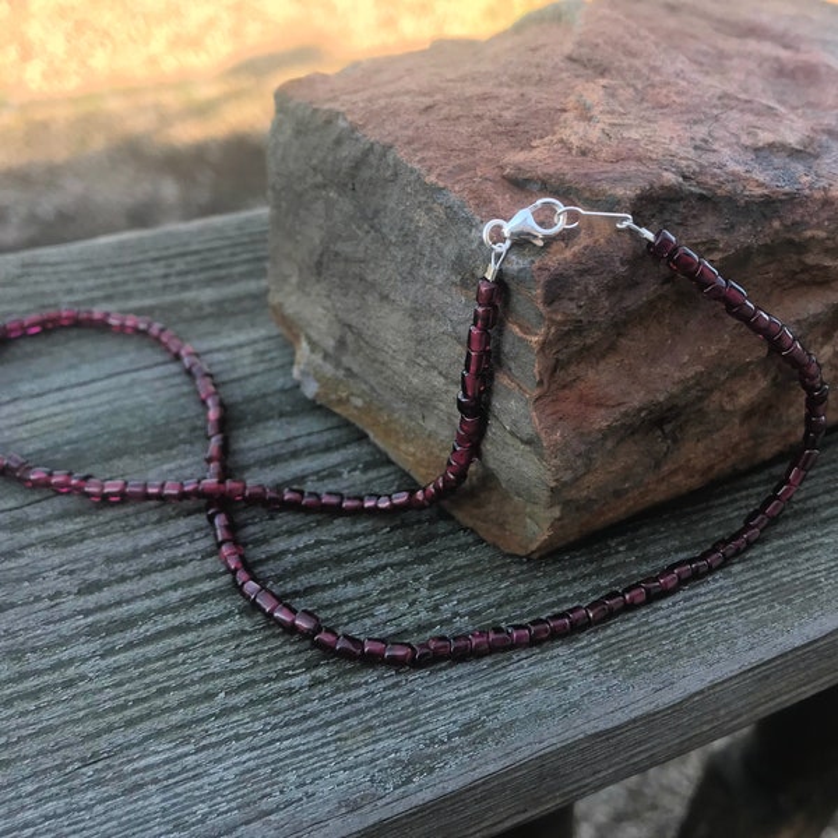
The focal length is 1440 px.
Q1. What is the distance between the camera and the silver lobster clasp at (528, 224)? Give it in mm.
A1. About 248 mm.

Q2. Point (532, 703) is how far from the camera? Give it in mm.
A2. About 251 mm.

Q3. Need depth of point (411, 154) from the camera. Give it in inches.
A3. About 11 in.

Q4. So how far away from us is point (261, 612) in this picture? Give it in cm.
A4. About 27 cm.

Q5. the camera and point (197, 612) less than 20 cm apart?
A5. No.

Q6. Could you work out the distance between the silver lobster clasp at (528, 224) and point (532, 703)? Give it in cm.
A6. About 8 cm.

